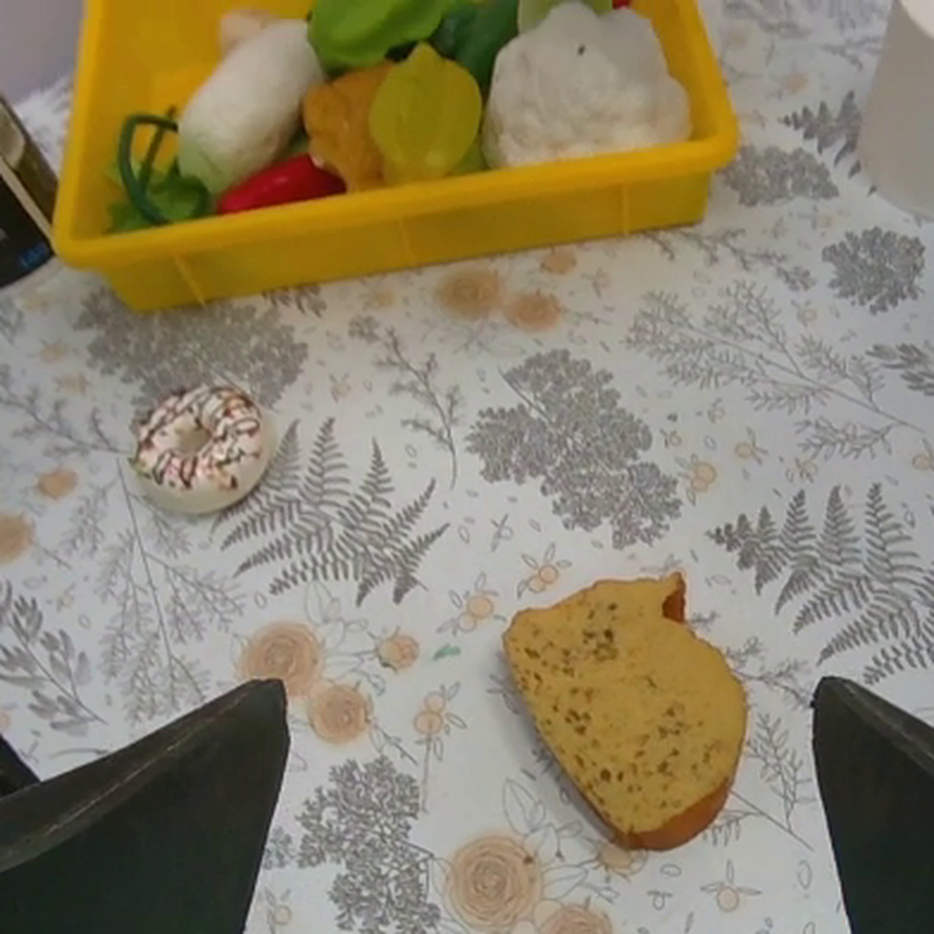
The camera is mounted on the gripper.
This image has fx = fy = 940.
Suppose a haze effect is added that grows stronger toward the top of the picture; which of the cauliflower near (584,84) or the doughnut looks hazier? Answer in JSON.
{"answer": "the cauliflower"}
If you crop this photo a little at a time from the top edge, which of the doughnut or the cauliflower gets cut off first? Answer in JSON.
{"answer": "the cauliflower"}
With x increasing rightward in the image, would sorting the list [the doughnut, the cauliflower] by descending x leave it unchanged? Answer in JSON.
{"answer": "no"}
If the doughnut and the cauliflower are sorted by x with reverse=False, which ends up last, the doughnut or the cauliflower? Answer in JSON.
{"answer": "the cauliflower"}
